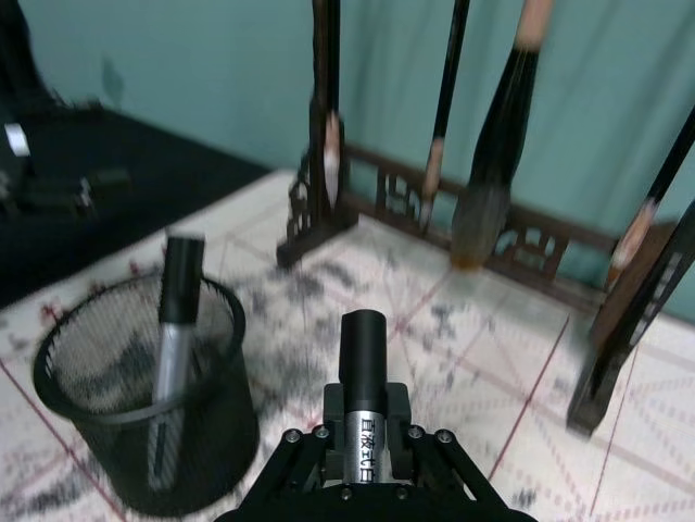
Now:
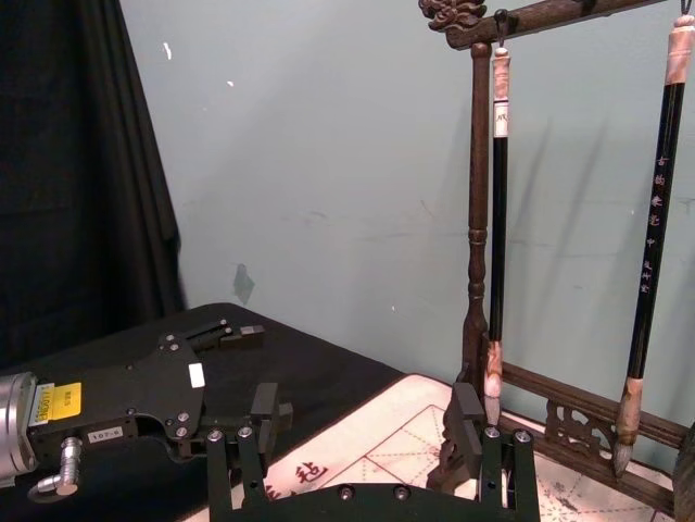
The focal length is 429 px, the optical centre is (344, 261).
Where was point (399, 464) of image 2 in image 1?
[258, 240]
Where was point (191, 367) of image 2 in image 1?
[9, 129]
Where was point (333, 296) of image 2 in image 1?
[207, 92]
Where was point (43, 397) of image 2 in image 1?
out of view
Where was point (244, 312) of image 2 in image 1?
[117, 115]
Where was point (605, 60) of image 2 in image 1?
out of view
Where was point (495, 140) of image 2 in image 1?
out of view
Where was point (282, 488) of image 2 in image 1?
[147, 262]
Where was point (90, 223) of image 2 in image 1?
out of view
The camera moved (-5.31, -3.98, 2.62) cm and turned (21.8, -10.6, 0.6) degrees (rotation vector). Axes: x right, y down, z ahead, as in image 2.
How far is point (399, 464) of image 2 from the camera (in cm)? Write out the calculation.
Same point in image 1: (258, 240)
Lens distortion: small
Without the rotation = (258, 240) rotated by (-21.8, 10.6, -0.6) degrees = (338, 408)
Disparity in x = 338 - 399 = -61 px
Pixels from centre = 338 - 344 = -6 px
Depth = (focal length × move right - pixels from centre × move ahead) / disparity = (429 × (-5.31) - (-6) × 2.62) / (-61) = (-2277.99 - (-15.72)) / (-61) = -2262.27 / (-61) = 37.1 cm
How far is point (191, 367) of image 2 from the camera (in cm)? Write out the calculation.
Same point in image 1: (9, 129)
Lens distortion: small
Without the rotation = (9, 129) rotated by (-21.8, 10.6, -0.6) degrees = (131, 304)
Disparity in y = 304 - 367 = -63 px
Pixels from centre = 304 - 261 = 43 px
Depth = (focal length × move down - pixels from centre × move ahead) / disparity = (429 × (-3.98) - 43 × 2.62) / (-63) = (-1707.42 - 112.66) / (-63) = -1820.08 / (-63) = 28.9 cm
